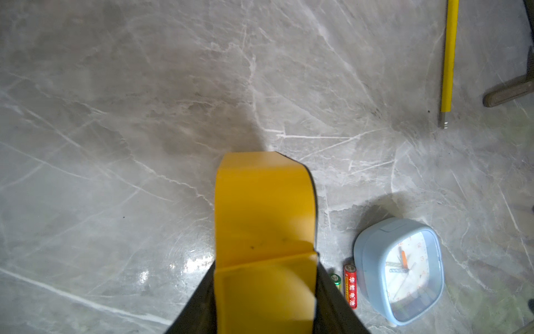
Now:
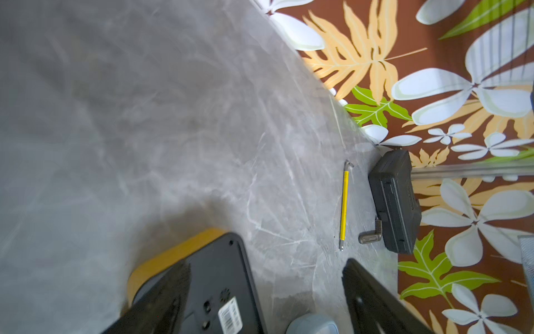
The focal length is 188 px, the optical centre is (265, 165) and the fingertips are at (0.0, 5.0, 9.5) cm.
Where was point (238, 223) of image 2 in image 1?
[248, 139]
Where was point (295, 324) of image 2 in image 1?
[365, 235]
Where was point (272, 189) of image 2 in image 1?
[292, 71]
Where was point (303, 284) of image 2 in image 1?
[375, 188]
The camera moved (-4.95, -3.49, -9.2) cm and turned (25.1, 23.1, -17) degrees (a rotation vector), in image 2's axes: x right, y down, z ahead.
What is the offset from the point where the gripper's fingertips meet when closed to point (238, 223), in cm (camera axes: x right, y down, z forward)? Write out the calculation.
Same point in image 1: (248, 139)
Lens distortion: small
Corrected for the turn = (248, 139) rotated by (-25.1, -23.1, 17) degrees = (159, 208)
Parallax in x = 159 - 238 = -79 px
Pixels from centre = 159 - 265 = -106 px
Depth = (focal length * move right - pixels from centre * move ahead) / parallax = (188 * (-4.95) - (-106) * (-9.2)) / (-79) = (-930.6 - 975.2) / (-79) = -1905.8 / (-79) = 24.1 cm
Right of the camera ~ -3.5 cm
Down from the camera ~ 7.0 cm
Offset = (right, down, depth) - fingertips = (-3.5, 7.0, 24.1) - (0.0, 5.0, 9.5) = (-3.5, 2.0, 14.6) cm
Between the fingers? no
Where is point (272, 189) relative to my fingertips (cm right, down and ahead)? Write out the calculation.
Same point in image 1: (292, 71)
Lens distortion: small
Corrected for the turn = (292, 71) rotated by (-25.1, -23.1, 17) degrees = (228, 160)
Parallax in x = 228 - 272 = -44 px
Pixels from centre = 228 - 265 = -37 px
Depth = (focal length * move right - pixels from centre * move ahead) / parallax = (188 * (-4.95) - (-37) * (-9.2)) / (-44) = (-930.6 - 340.4) / (-44) = -1271 / (-44) = 28.9 cm
Right of the camera ~ 1.1 cm
Down from the camera ~ 3.5 cm
Offset = (right, down, depth) - fingertips = (1.1, 3.5, 28.9) - (0.0, 5.0, 9.5) = (1.1, -1.5, 19.4) cm
Between the fingers? no
